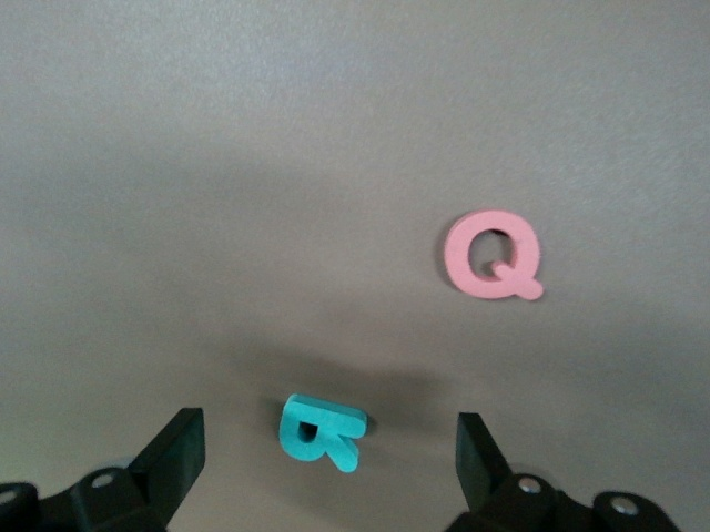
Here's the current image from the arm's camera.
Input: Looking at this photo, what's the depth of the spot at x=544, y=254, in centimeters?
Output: Maybe 15.7 cm.
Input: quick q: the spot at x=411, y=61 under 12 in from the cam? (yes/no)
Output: Yes
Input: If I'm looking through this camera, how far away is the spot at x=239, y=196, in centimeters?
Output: Estimated at 16.5 cm.
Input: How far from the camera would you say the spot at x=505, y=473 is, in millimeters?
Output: Looks like 113 mm.
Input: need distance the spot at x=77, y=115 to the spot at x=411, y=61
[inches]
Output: Somewhere around 5.1 in.
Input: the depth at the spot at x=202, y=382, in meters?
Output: Its depth is about 0.182 m.
